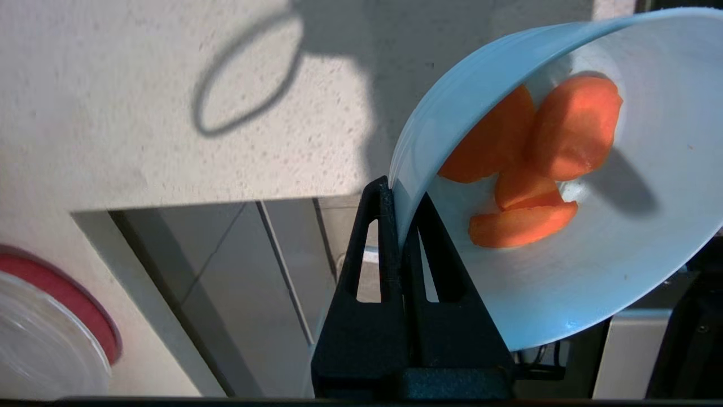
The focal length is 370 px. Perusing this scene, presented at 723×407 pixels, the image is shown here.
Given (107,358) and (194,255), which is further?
(194,255)

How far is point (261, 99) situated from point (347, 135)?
0.239 feet

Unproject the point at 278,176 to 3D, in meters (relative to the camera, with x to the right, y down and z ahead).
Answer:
(-0.075, -0.029, 0.326)

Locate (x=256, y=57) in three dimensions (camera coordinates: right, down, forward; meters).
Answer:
(-0.078, -0.111, 0.268)

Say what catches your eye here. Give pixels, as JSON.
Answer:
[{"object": "dish", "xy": [593, 271]}]

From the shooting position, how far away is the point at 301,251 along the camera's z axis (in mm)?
1106

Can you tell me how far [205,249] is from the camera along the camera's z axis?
63.7 centimetres

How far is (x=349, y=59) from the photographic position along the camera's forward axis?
26.3 centimetres

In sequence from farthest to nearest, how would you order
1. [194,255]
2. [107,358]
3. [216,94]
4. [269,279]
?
1. [269,279]
2. [194,255]
3. [107,358]
4. [216,94]

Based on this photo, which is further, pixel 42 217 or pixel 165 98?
pixel 42 217

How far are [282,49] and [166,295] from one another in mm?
430

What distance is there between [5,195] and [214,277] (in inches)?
13.00

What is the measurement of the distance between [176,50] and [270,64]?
7.1 centimetres

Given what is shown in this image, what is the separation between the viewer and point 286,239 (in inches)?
39.02

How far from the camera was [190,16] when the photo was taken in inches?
10.08

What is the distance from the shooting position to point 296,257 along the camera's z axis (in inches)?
41.71

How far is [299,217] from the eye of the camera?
43.46 inches

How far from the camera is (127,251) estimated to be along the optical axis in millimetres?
450
